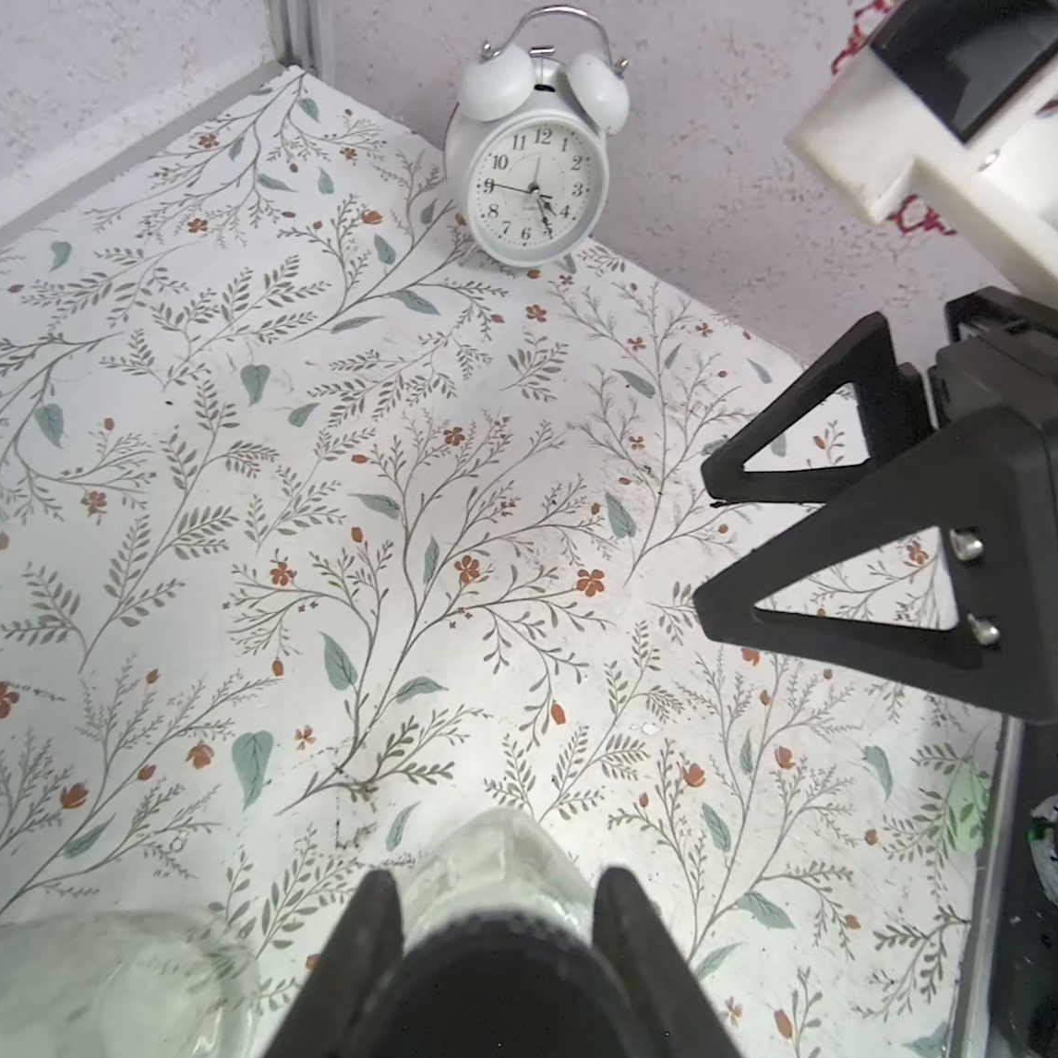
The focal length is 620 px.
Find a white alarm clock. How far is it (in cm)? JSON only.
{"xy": [535, 117], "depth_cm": 38.5}
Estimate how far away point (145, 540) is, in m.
0.338
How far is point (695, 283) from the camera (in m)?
0.553
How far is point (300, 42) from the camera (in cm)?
56.2
